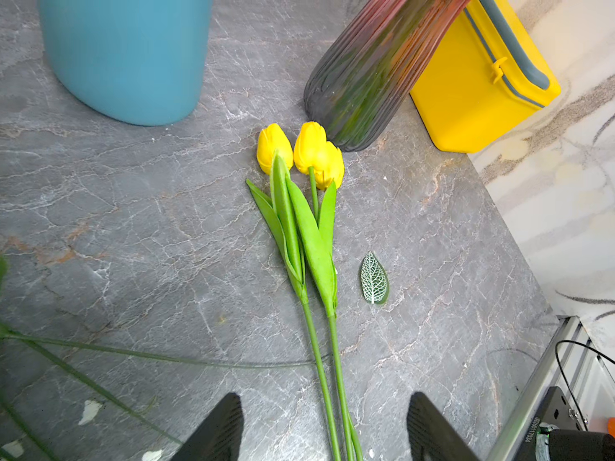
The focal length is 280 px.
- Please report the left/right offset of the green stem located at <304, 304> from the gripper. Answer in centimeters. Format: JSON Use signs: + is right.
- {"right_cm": -1.3}
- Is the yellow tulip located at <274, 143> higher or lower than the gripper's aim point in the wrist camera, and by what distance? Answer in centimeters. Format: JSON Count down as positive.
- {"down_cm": -5.3}
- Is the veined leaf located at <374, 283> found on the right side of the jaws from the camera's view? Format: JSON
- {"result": true}
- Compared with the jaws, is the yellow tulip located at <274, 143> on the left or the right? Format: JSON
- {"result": "left"}
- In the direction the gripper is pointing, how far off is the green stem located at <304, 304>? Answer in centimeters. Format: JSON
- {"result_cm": 12.5}
